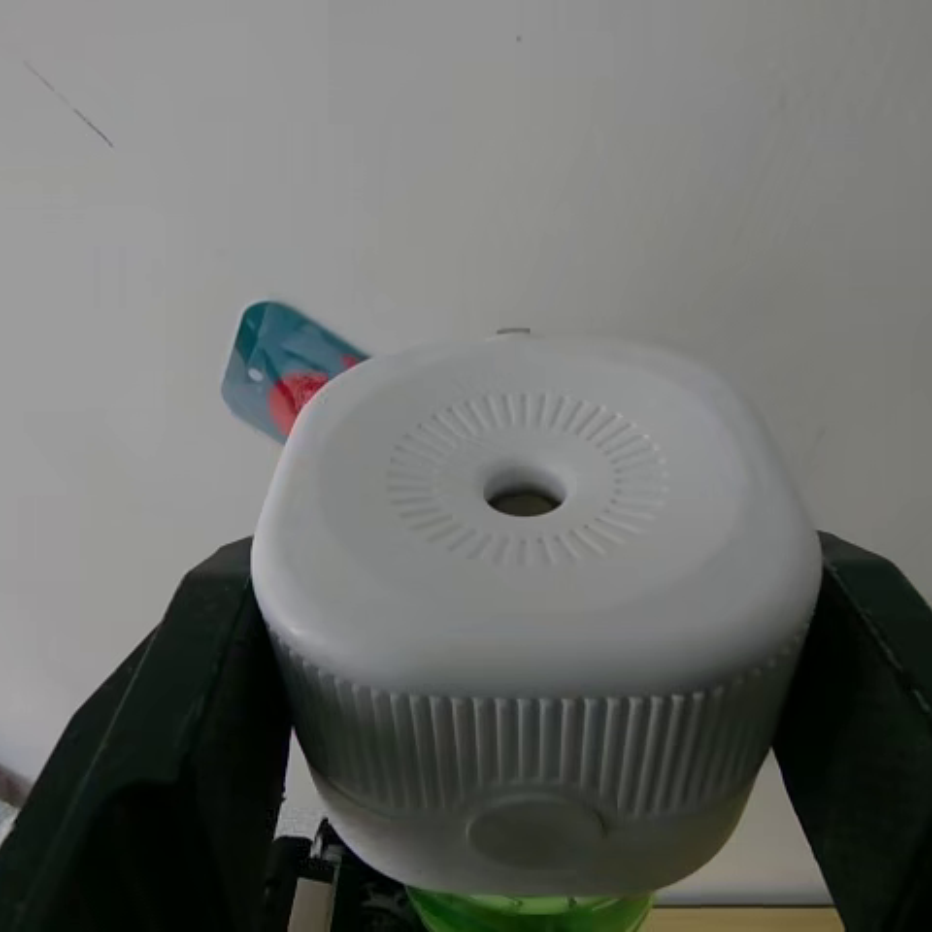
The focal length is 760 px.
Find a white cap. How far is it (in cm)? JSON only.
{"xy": [536, 698], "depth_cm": 6.4}
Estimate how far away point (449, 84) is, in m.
0.251
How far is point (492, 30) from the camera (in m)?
0.235
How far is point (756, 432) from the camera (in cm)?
8.3
